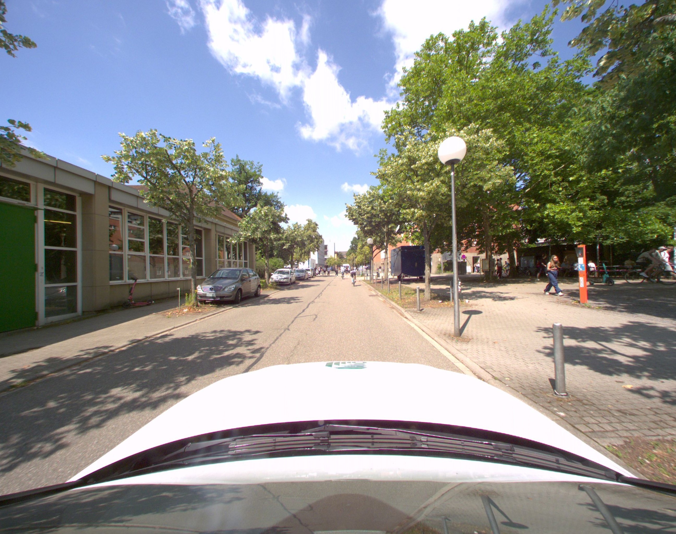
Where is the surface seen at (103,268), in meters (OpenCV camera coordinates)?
(-8.54, 0.12, 9.05)

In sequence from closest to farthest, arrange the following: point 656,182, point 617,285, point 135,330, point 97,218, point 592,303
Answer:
1. point 135,330
2. point 592,303
3. point 97,218
4. point 617,285
5. point 656,182

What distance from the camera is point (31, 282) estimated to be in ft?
24.0

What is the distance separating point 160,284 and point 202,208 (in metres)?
4.75

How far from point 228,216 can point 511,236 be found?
99.9ft

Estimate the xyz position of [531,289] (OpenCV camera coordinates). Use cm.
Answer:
(885, 111, 1183)

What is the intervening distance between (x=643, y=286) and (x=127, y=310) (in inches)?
861

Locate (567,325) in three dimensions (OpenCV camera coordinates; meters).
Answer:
(4.83, 1.28, 5.45)

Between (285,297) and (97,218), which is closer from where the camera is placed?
(97,218)

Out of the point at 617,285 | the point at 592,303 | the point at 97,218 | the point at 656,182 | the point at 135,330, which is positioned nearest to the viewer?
the point at 135,330

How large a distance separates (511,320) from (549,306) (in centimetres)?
242

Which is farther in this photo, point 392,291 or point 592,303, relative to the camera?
point 392,291

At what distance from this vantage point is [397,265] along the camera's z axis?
73.6ft

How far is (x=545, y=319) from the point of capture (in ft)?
20.0

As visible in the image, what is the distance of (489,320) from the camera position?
638 centimetres

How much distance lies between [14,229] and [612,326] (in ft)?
48.9

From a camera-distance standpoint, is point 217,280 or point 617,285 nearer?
point 217,280

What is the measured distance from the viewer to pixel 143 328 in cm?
661

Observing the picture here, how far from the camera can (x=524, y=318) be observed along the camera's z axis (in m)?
6.21

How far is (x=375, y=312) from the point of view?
27.5 ft

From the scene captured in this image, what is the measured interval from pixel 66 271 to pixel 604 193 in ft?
118

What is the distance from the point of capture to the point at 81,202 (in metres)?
8.72

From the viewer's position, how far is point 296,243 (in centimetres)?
2877
